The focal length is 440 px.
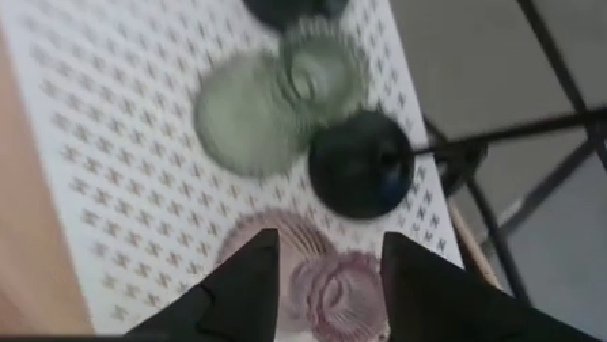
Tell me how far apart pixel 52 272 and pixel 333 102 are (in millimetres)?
267

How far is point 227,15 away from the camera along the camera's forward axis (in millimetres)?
244

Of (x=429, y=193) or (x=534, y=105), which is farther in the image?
(x=534, y=105)

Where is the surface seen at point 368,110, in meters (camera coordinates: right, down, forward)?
(0.038, -0.036, 0.264)

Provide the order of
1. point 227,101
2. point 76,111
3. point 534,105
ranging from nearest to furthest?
1. point 76,111
2. point 227,101
3. point 534,105

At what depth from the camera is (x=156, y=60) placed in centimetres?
22.7

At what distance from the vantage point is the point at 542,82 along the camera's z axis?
1.744 metres

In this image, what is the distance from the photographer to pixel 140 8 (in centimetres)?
22.5

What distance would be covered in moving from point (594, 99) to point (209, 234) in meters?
2.067

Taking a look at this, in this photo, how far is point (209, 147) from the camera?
0.757 feet

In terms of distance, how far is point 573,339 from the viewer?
0.056 m

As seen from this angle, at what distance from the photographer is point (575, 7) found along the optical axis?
6.062ft

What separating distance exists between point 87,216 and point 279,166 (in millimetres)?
100

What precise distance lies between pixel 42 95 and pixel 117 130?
37mm

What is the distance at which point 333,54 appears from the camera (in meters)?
0.166

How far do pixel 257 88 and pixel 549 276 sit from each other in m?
1.784

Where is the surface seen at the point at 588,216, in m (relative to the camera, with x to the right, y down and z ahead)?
(1.139, 0.182, 1.794)

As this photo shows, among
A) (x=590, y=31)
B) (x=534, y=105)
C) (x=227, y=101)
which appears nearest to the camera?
(x=227, y=101)

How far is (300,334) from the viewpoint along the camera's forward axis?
9.74 inches

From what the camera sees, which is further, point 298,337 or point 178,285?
point 298,337

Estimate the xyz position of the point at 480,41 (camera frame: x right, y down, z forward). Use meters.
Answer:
(0.644, -0.474, 1.637)

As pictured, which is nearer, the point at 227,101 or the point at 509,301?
the point at 509,301

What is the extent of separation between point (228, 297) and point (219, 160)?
0.169 metres
